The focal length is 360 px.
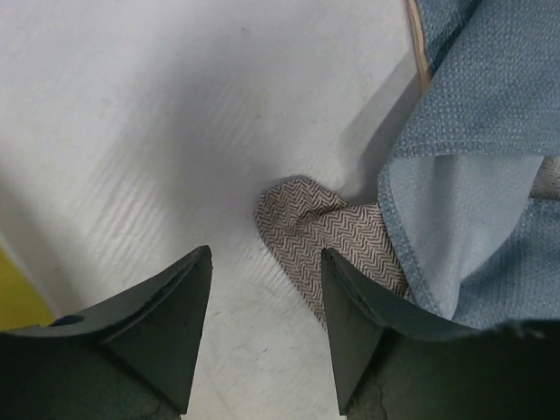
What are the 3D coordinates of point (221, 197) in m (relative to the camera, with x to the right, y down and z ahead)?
(-0.030, -0.006, 0.182)

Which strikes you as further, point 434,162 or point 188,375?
point 434,162

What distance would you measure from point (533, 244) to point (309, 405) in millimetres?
172

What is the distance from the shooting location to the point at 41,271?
0.173m

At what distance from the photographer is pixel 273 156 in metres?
0.181

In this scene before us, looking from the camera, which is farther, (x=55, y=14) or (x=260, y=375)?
(x=260, y=375)

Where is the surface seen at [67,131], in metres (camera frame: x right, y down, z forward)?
(-0.096, -0.036, 0.160)

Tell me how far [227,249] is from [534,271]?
0.186m

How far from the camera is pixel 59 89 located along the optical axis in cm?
15.5

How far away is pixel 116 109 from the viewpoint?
16.2 centimetres

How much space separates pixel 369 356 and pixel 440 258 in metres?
0.145

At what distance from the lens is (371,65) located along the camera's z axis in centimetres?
18.2

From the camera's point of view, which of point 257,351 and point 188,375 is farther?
point 257,351

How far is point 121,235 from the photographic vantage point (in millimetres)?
177

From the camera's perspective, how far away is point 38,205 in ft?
0.542

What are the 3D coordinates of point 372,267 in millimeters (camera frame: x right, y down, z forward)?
(50, 31, 193)

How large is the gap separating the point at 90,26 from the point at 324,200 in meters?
0.133

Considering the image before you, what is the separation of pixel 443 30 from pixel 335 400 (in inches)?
8.95

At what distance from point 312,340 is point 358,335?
0.483 feet

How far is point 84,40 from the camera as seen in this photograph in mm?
152

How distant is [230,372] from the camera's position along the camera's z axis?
0.210 meters
